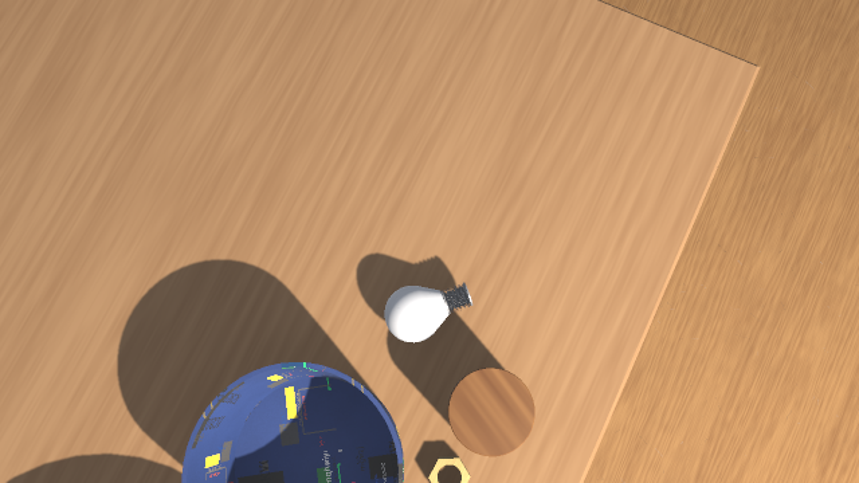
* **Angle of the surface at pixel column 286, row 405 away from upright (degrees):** 90
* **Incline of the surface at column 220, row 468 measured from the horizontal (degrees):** 85
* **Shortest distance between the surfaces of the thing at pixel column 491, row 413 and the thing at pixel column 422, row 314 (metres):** 0.023
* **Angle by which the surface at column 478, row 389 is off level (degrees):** 0
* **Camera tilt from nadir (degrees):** 11
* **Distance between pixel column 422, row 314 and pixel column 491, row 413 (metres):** 0.052
